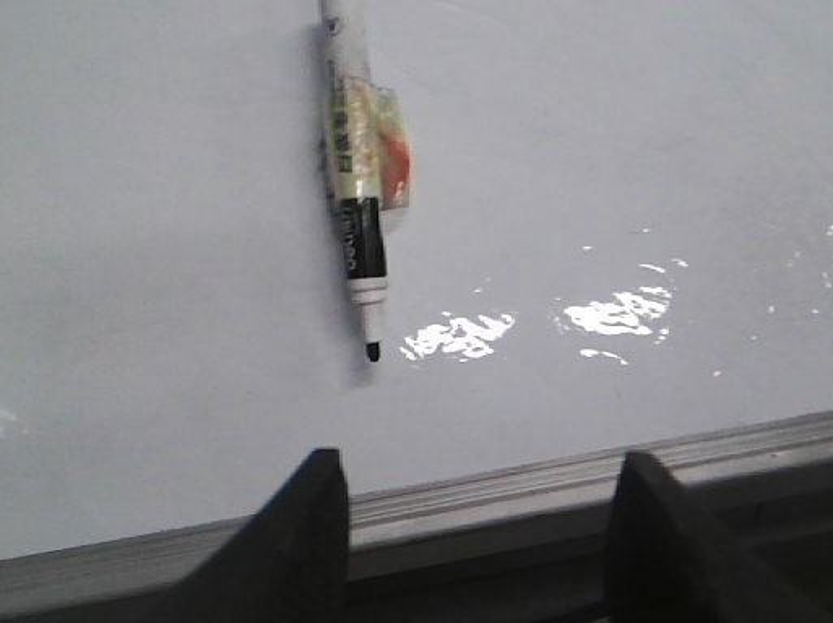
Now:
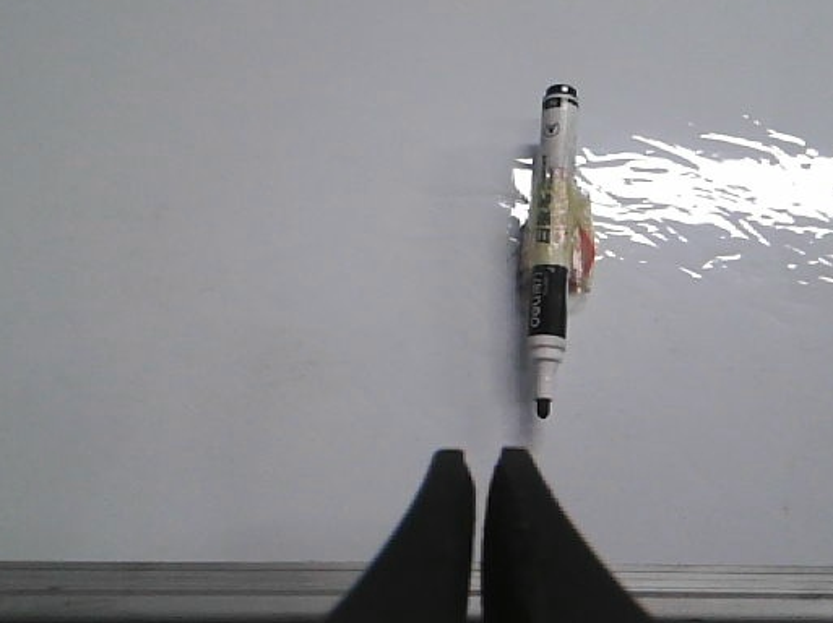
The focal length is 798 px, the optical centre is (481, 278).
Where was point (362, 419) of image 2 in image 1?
[180, 386]
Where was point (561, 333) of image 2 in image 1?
[380, 272]
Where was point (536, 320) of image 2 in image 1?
[352, 262]
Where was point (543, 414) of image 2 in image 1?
[374, 357]
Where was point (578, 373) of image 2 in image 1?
[407, 295]
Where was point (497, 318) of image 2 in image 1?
[310, 249]
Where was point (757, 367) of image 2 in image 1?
[587, 258]
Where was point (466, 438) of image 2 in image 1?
[300, 385]
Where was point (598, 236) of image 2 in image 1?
[409, 134]
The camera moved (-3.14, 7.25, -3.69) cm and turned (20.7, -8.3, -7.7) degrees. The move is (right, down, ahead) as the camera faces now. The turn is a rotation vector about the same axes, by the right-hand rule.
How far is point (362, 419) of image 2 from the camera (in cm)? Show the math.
Match in image 1: (180, 386)
Lens distortion: small
Without the rotation = (180, 386) rotated by (-20.7, 8.3, 7.7) degrees = (248, 657)
Shift in y = 657 - 419 = 238 px
Pixels from centre = 657 - 278 = 379 px
Depth = (focal length * move down - pixels from centre * move ahead) / shift = (798 * 7.25 - 379 * (-3.69)) / 238 = (5785.5 - (-1398.51)) / 238 = 7184.01 / 238 = 30.2 cm
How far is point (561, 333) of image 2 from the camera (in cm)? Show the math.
Match in image 1: (380, 272)
Lens distortion: small
Without the rotation = (380, 272) rotated by (-20.7, 8.3, 7.7) degrees = (476, 564)
Shift in y = 564 - 333 = 231 px
Pixels from centre = 564 - 278 = 286 px
Depth = (focal length * move down - pixels from centre * move ahead) / shift = (798 * 7.25 - 286 * (-3.69)) / 231 = (5785.5 - (-1055.34)) / 231 = 6840.84 / 231 = 29.6 cm
